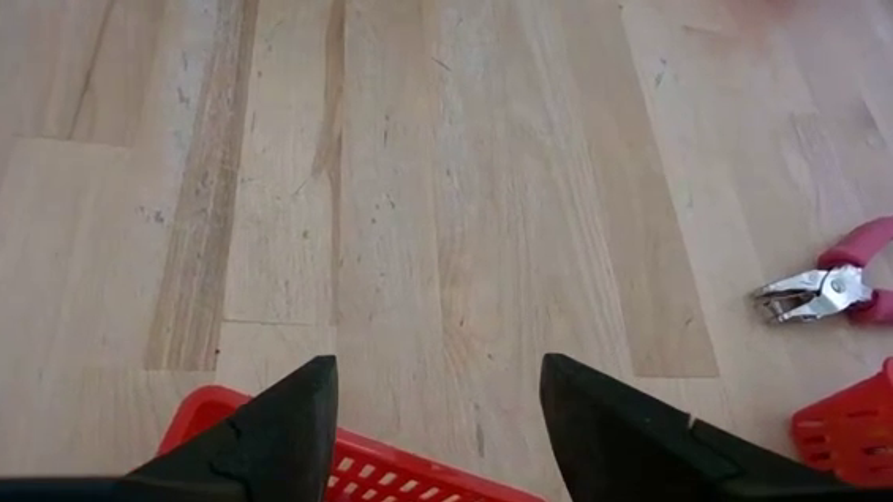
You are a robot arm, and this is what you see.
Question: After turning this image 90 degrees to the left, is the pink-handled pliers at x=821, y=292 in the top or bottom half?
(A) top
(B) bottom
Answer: (A)

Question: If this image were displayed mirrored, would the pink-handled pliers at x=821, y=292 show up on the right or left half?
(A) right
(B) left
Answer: (B)

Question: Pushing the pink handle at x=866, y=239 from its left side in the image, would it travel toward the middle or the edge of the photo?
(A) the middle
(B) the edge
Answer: (B)

